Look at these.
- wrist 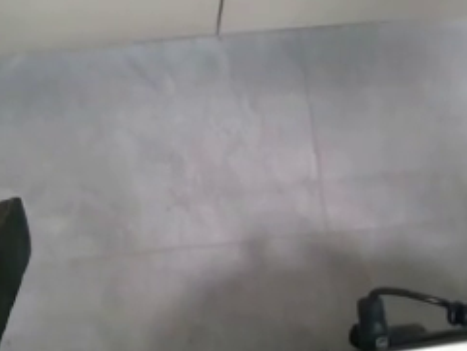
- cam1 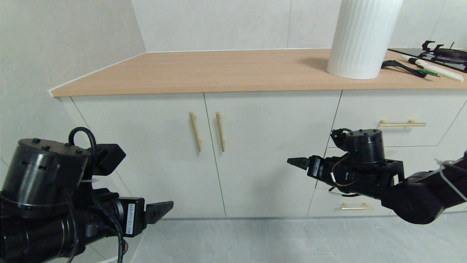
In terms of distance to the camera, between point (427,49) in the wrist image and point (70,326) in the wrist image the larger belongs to point (427,49) in the wrist image.
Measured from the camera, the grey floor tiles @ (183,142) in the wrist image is 0.805 metres away.
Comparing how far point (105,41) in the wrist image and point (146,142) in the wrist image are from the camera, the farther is point (146,142) in the wrist image.
